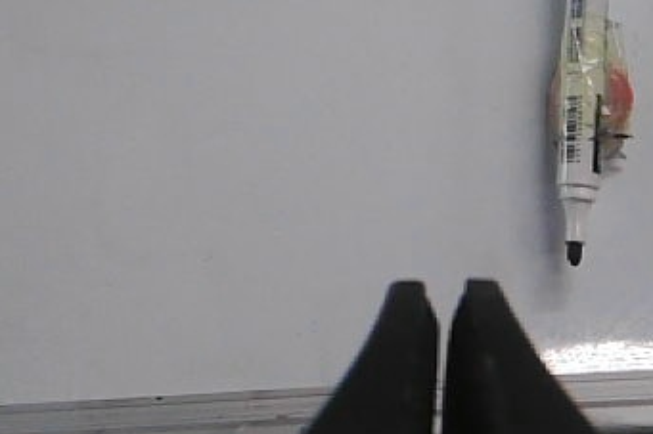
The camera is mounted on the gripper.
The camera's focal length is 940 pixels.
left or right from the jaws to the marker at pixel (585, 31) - right
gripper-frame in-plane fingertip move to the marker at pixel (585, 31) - right 0.053 meters, down 0.028 meters
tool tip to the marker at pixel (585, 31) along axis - 0.219 meters
